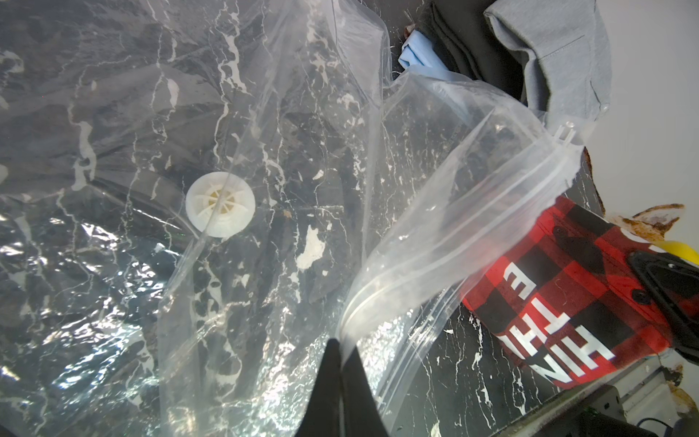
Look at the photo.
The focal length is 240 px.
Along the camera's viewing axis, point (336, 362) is 7.9 cm out.
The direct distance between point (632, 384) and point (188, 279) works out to 70.3 cm.
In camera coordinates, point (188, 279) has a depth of 19.2 cm.
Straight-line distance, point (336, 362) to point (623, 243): 30.8 cm.
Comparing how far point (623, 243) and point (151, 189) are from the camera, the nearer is point (151, 189).
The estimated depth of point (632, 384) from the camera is 42.3 cm.
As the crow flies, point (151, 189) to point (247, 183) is 7.3 cm.
